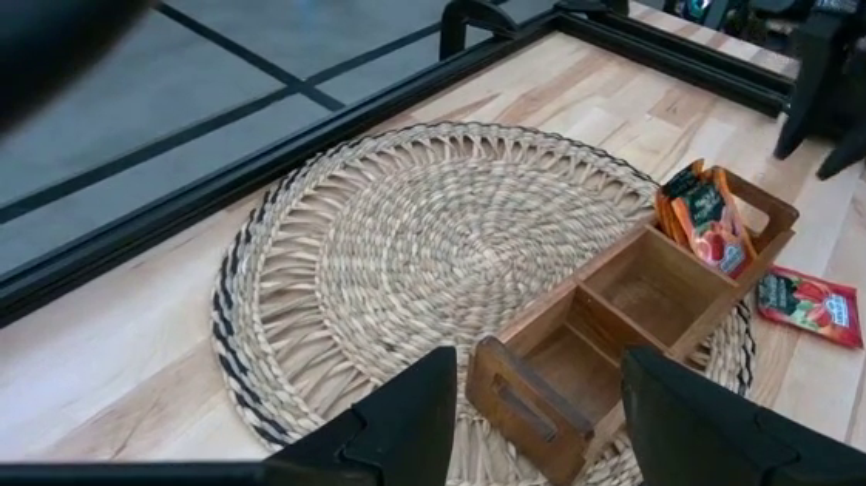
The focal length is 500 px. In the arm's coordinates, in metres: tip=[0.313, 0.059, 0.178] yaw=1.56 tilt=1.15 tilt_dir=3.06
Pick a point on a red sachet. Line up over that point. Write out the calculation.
Red sachet: at (811, 303)
Going straight down, the gripper lands: below the image
Offset right in the image ~ 0.254 m
Offset up in the image ~ 0.193 m
Image right, in the arm's axes = (cos(yaw), sin(yaw)) = (cos(1.56), sin(1.56)) = (0.011, 1.000)
Image up, in the arm's axes = (-sin(yaw), cos(yaw)) = (-1.000, 0.011)
Move = offset right * image right + offset up * image up = 0.254 * (0.011, 1.000) + 0.193 * (-1.000, 0.011) = (-0.190, 0.256) m
New position = tip + move = (0.313, 0.059) + (-0.190, 0.256) = (0.123, 0.315) m
Distance to move = sqrt((-0.190)**2 + 0.256**2) = 0.319 m
Lined up to begin with (within 0.02 m)? 0.319 >= 0.02, so no
